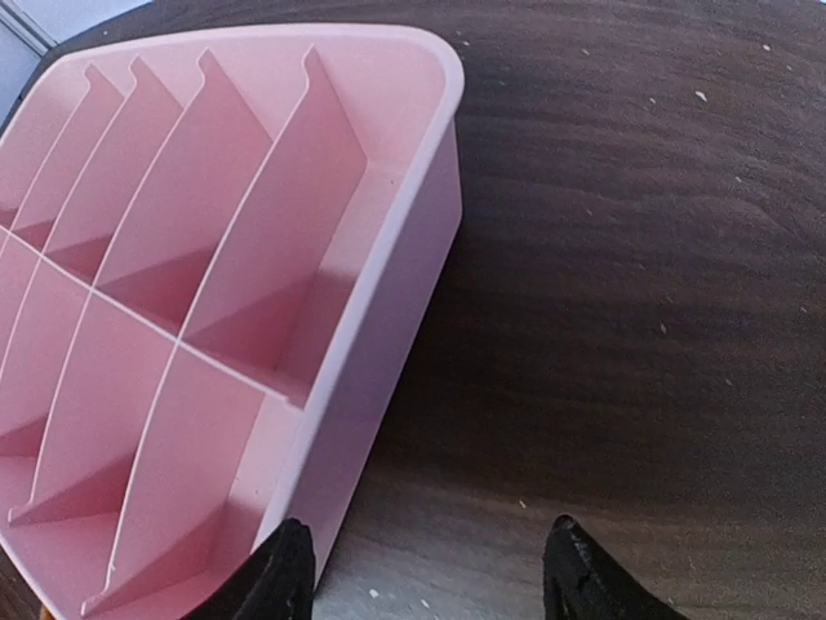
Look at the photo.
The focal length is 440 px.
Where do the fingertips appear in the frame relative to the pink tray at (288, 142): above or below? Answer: Below.
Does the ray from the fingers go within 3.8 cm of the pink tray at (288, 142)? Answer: No.
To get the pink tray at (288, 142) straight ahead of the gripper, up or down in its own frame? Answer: Up.
